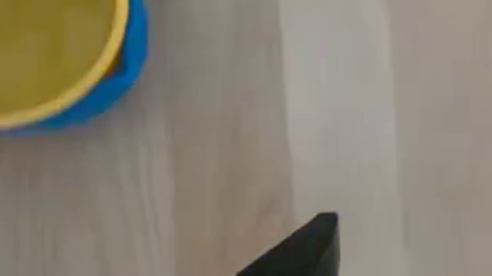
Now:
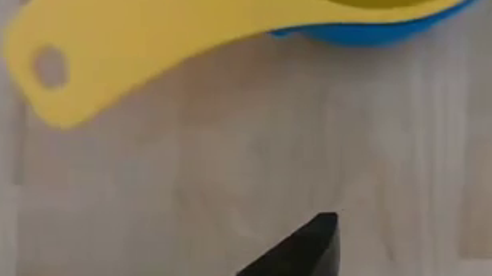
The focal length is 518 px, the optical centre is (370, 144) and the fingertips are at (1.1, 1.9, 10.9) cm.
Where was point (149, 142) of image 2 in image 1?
out of view
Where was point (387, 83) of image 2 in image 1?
[97, 150]
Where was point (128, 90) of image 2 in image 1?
out of view
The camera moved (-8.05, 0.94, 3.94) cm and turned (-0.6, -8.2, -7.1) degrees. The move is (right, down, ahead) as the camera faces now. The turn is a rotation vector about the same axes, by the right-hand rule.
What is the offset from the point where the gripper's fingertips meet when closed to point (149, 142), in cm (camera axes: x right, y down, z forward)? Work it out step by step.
Match in image 1: out of view, so can't triangulate
Estimated depth ≈ 16.0 cm
Right of the camera = (x − centre x) × depth ÷ focal length = (149 − 370) × 16.0 ÷ 518 = -6.8 cm
Down from the camera = (y − centre y) × depth ÷ focal length = (142 − 144) × 16.0 ÷ 518 = -0.1 cm
From the fingertips = (right, down, depth) − fingertips = (-6.8, -0.1, 16.0) − (1.1, 1.9, 10.9) = (-7.9, -2.0, 5.1) cm
If I closed now, would that point be between the fingertips? no
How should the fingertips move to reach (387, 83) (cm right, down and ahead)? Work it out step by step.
Match in image 1: (97, 150)
Lens distortion: small
With the camera's turn undone = (97, 150) rotated by (0.6, 8.2, 7.1) degrees = (187, 117)
Disparity in x = 187 − 387 = -200 px
Pixels from centre = 187 − 370 = -183 px
Depth = (focal length × move right − pixels from centre × move ahead) ÷ disparity = (518 × (-8.05) − (-183) × 3.94) ÷ (-200) = (-4169.9 − (-721.02)) ÷ (-200) = -3448.88 ÷ (-200) = 17.2 cm
Right of the camera = (x − centre x) × depth ÷ focal length = (387 − 370) × 17.2 ÷ 518 = 0.6 cm
Down from the camera = (y − centre y) × depth ÷ focal length = (83 − 144) × 17.2 ÷ 518 = -2.0 cm
From the fingertips = (right, down, depth) − fingertips = (0.6, -2.0, 17.2) − (1.1, 1.9, 10.9) = (-0.5, -3.9, 6.3) cm
If I closed now, would that point be between the fingertips? no
